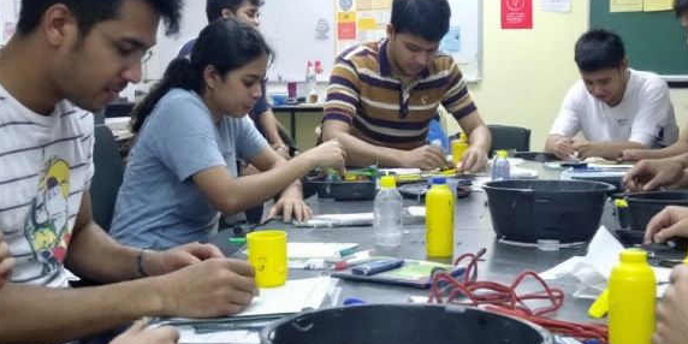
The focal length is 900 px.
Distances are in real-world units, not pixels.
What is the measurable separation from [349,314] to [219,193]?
1.32 metres

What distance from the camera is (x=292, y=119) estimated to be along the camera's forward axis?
5321mm

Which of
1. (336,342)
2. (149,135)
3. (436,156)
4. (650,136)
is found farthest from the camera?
(650,136)

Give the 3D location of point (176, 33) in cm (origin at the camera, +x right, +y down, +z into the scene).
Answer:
(-33, -28, 179)

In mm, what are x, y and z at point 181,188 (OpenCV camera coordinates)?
(-426, 42, 2363)

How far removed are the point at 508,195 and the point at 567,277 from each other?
0.98ft

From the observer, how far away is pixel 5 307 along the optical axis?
4.55ft

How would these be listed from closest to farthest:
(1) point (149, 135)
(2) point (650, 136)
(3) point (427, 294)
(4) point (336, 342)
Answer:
1. (4) point (336, 342)
2. (3) point (427, 294)
3. (1) point (149, 135)
4. (2) point (650, 136)

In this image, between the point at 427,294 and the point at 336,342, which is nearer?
the point at 336,342

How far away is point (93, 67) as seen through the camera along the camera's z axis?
161 centimetres

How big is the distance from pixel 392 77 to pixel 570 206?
1.70 metres

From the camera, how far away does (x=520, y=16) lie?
17.0 feet

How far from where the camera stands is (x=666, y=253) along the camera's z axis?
5.76 feet

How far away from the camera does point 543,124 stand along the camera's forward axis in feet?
17.3

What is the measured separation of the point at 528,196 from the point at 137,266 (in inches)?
31.6

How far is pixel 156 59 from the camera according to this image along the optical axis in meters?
5.63

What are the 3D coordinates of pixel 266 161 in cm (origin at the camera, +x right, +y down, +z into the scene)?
(-25, -3, 288)

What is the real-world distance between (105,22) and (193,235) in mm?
880

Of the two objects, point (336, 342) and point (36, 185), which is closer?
point (336, 342)

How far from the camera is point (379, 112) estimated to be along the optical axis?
343cm

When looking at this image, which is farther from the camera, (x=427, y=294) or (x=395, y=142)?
(x=395, y=142)

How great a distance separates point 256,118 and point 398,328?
3.09 metres

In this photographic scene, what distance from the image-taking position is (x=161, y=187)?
2353 millimetres
